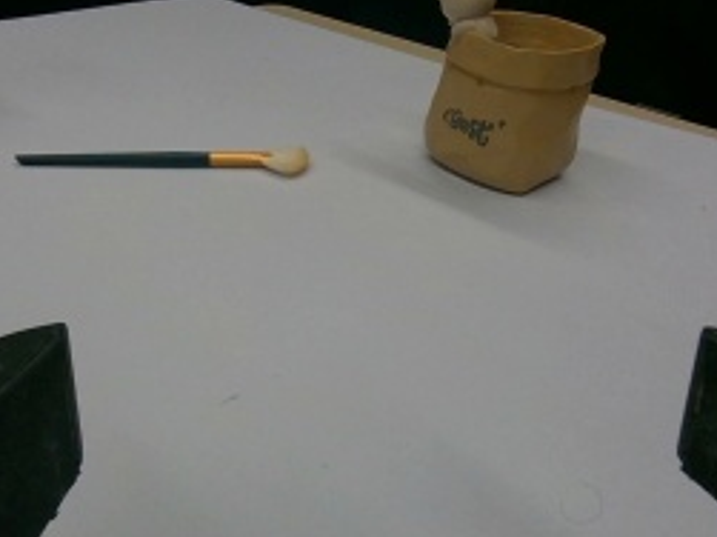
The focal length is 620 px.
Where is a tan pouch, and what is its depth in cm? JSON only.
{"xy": [515, 78], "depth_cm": 30.3}
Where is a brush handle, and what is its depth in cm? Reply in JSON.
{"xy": [127, 158], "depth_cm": 35.2}
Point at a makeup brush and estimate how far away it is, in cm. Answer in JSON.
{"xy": [287, 161], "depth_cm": 34.7}
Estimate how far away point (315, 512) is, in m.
0.179
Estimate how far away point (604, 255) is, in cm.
29.5
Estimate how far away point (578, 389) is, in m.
0.223
